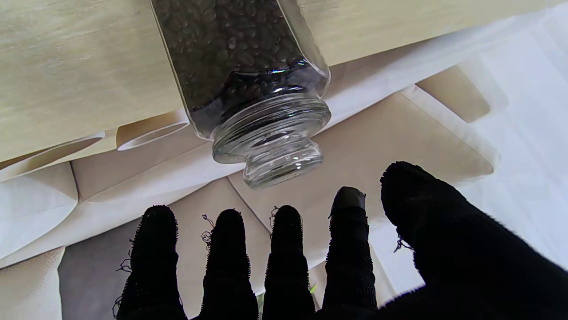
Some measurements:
more remote of the spot at (200,270) and the spot at (433,98):
spot at (433,98)
depth to the spot at (57,40) (mm):
186
greater camera distance (the spot at (169,78), the spot at (534,155)):
spot at (534,155)
the spot at (442,31) vs the spot at (121,46) closest:
spot at (121,46)
Euclidean distance the spot at (200,270) to the spot at (121,46) (mm):
349
